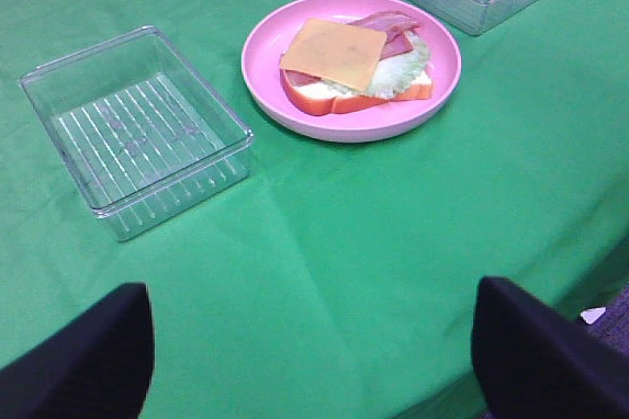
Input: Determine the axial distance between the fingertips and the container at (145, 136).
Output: Looks like 15.0 inches.
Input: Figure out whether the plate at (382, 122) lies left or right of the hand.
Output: That's right.
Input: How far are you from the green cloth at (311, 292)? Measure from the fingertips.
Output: The fingertips are 11.0 inches from the green cloth at (311, 292).
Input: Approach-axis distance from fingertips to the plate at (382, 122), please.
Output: 14.9 inches forward.
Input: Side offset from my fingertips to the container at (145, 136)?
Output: About 5.8 inches to the left.
